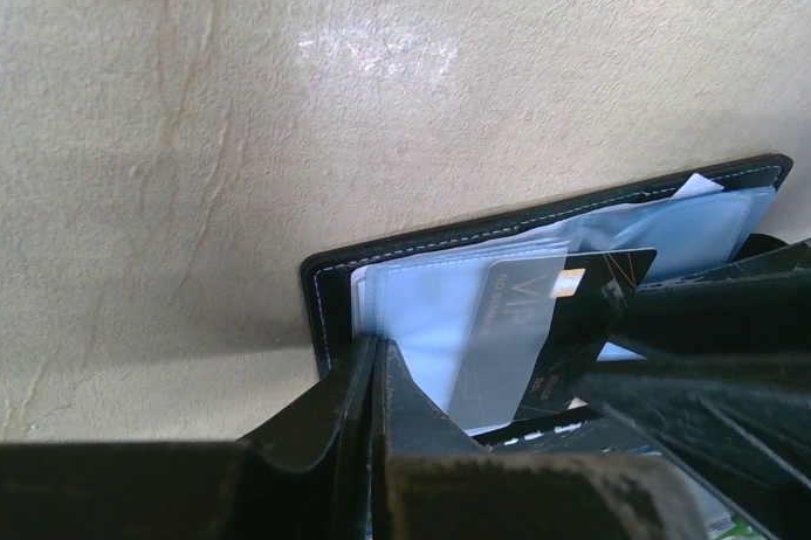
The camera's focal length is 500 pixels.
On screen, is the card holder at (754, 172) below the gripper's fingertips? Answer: No.
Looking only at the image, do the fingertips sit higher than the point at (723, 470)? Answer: Yes.
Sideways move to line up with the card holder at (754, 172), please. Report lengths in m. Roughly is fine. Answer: About 0.12 m to the right, I think.
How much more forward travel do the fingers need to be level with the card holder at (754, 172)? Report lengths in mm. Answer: 46 mm more.
